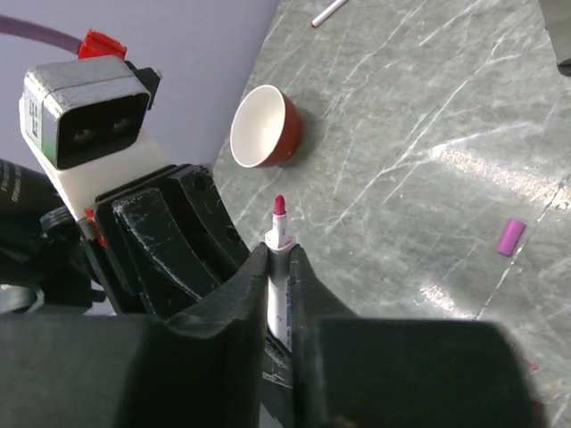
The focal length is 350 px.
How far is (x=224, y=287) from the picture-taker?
0.325ft

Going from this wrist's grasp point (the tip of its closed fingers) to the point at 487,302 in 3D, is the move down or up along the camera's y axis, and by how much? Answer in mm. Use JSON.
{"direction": "down", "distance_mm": 62}

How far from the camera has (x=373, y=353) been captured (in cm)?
3.2

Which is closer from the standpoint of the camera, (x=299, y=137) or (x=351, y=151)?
(x=351, y=151)

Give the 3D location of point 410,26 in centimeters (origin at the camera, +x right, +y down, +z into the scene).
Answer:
(13.9, -21.8, 40.8)

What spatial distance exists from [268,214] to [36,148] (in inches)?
15.27

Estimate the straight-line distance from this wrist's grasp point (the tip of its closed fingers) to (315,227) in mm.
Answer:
316

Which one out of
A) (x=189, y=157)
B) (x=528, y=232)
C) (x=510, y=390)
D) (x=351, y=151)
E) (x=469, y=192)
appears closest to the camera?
(x=510, y=390)

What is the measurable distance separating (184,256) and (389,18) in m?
0.409

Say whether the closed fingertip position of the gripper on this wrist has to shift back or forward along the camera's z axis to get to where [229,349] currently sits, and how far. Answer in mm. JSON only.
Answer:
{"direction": "back", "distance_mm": 87}

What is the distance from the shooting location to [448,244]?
340 mm

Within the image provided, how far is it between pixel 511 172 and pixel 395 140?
0.126 meters

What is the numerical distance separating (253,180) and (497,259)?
0.371 meters

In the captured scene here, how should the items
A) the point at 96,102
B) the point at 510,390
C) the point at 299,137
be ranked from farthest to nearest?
1. the point at 299,137
2. the point at 96,102
3. the point at 510,390

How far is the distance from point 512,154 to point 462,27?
152 millimetres

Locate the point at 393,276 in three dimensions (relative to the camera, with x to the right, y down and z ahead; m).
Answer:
(0.108, 0.069, 0.376)

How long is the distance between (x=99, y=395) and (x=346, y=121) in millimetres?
452

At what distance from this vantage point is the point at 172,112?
1.998ft

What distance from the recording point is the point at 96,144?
15.9 cm

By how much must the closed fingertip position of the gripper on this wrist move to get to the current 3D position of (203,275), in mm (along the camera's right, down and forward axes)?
(-38, 13, 23)

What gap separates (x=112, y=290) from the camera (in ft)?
0.575

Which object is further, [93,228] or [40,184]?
[40,184]

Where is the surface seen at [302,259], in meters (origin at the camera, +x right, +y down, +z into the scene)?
(0.004, 0.017, 0.126)

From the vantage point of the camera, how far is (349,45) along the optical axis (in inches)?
18.52

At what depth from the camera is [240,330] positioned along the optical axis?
0.074m

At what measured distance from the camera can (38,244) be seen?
203mm

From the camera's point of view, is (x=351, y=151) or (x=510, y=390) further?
(x=351, y=151)
